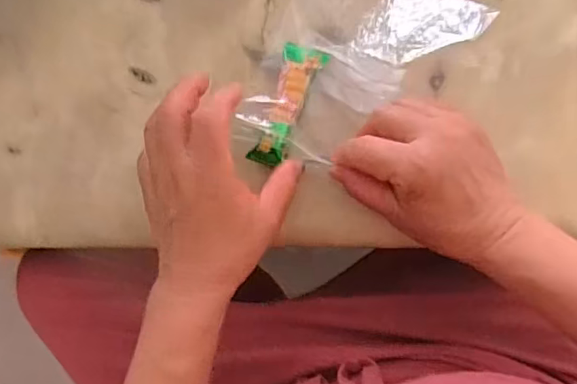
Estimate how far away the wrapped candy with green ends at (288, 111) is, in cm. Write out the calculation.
Edges: (307, 48), (267, 166)
Real size: about 8.7 cm
Size in pixels = sqrt((307 - 267)^2 + (166 - 48)^2) = 125 px
Focal length: about 540 px
Depth = focal length * real size / size in pixels = 540 * 8.7 / 125 = 37.6 cm
